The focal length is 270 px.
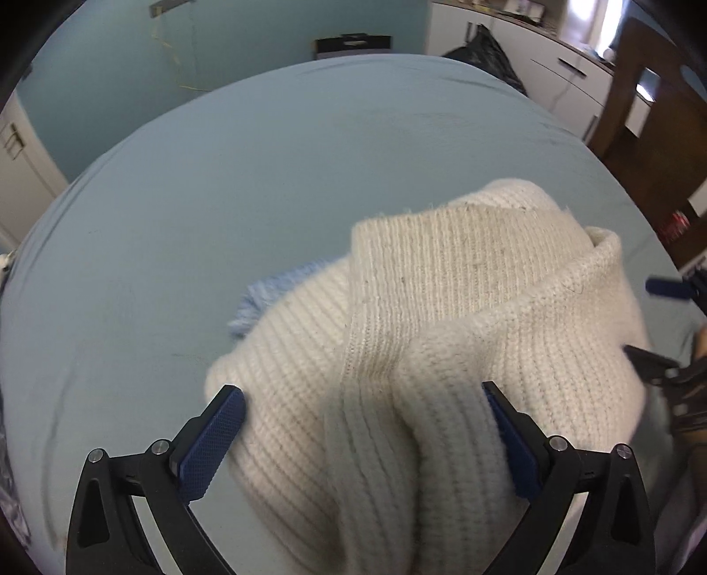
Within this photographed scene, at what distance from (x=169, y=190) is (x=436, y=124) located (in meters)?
0.45

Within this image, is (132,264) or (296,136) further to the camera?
(296,136)

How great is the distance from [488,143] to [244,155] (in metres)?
0.41

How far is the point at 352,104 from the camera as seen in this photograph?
1.343ft

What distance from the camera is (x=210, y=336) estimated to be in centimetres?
23.1

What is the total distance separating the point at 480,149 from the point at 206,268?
0.44 m

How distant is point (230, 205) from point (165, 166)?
216 mm

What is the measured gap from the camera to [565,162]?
0.39 metres

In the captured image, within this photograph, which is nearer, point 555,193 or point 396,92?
point 555,193

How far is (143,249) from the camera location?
0.901ft

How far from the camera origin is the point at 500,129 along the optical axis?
40.8cm

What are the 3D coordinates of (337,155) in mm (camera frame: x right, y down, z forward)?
(-28, -206, 335)

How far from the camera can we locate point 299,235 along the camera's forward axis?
27.5 centimetres

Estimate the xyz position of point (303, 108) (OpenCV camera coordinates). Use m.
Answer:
(-0.099, -0.363, 0.402)

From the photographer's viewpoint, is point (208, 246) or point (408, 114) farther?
point (408, 114)

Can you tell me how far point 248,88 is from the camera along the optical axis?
18.14 inches

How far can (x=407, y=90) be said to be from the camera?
450 millimetres

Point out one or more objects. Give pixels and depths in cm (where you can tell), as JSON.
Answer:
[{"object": "blue worktop", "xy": [265, 177], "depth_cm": 31.8}, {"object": "knit", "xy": [464, 310]}]
